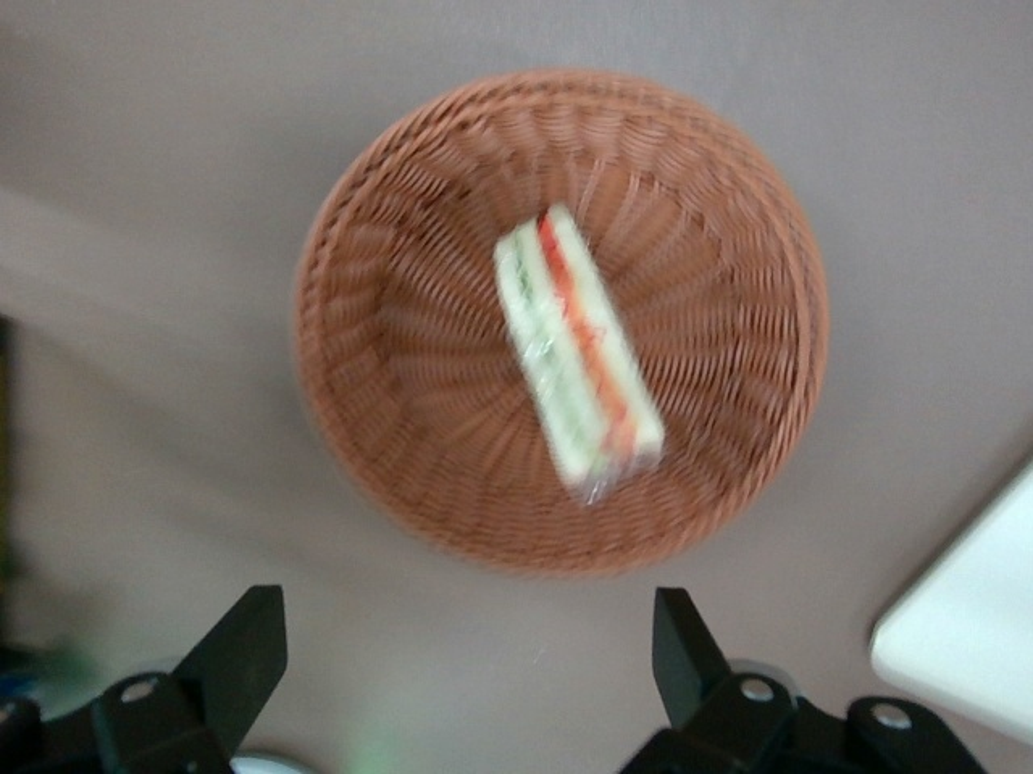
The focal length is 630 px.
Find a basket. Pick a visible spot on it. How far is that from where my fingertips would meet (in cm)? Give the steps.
Where the fingertips would meet: pixel (474, 595), depth ≈ 16.3 cm
Basket: pixel (402, 466), depth ≈ 40.4 cm
Forward = object depth − fingertip depth = 40.4 − 16.3 = 24.1 cm
Right of the fingertips ≈ -6.4 cm
Down from the fingertips ≈ -0.6 cm
Straight-line distance = √(forward² + right² + down²) = √(24.1² + (-6.4)² + (-0.6)²) = 24.9 cm
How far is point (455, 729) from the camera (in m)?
0.56
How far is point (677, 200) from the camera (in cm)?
35.3
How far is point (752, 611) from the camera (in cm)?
47.2
